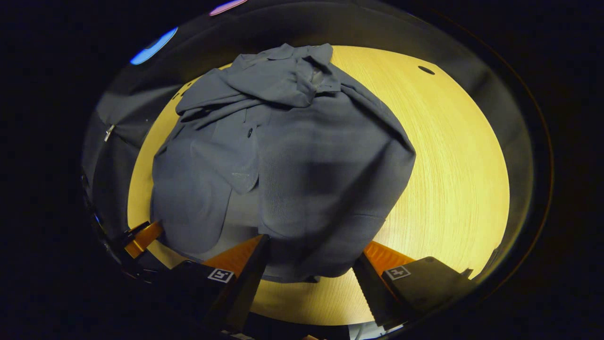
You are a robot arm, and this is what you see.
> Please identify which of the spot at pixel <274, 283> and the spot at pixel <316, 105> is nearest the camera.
The spot at pixel <274, 283>
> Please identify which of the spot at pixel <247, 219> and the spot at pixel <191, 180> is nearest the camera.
The spot at pixel <247, 219>
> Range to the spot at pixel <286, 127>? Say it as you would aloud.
Seven inches
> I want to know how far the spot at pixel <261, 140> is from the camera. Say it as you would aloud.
Seven inches
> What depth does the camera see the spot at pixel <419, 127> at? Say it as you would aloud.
Six inches
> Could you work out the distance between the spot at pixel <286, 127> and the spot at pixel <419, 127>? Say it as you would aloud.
Seven inches
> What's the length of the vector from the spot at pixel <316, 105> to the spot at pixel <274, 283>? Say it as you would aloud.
Ten inches
